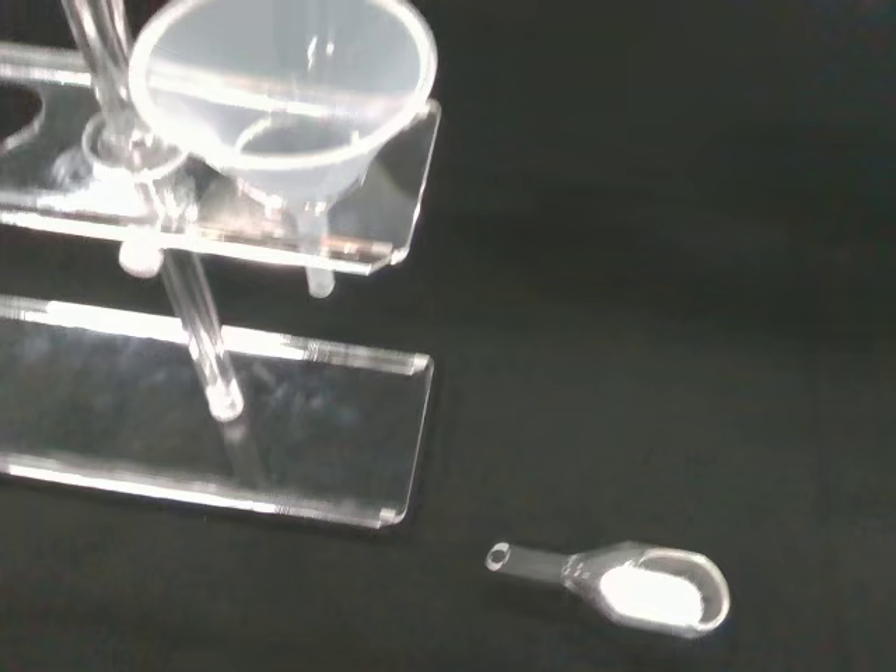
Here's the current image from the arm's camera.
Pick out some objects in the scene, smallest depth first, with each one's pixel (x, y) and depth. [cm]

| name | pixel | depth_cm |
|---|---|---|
| clear scoop | [294, 101] | 29.2 |
| clear scoop | [679, 592] | 38.8 |
| clear acrylic rack | [188, 406] | 44.0 |

